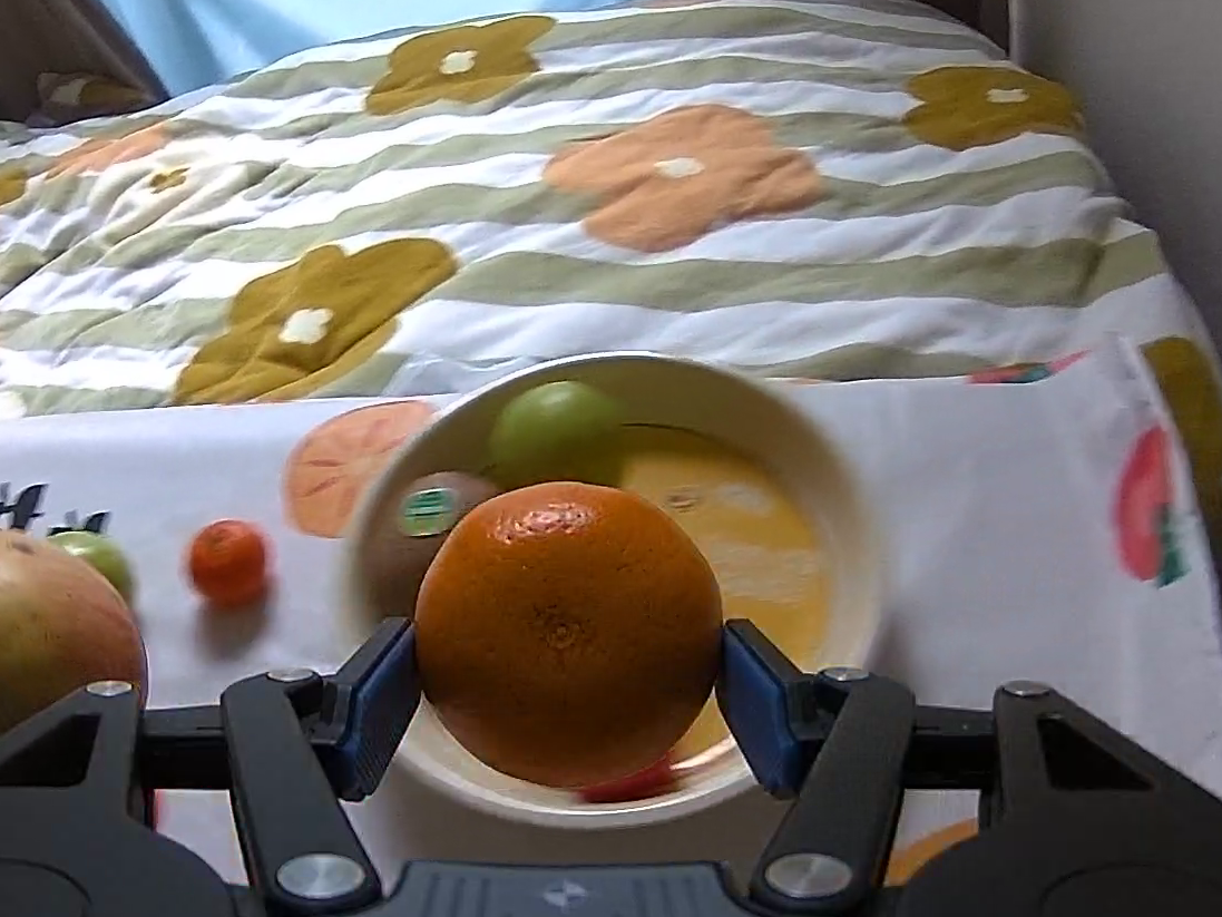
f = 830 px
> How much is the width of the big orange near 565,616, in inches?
1.9 inches
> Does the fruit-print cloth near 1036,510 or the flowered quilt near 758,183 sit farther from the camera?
The flowered quilt
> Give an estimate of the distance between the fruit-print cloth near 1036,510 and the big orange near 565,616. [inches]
10.3 inches
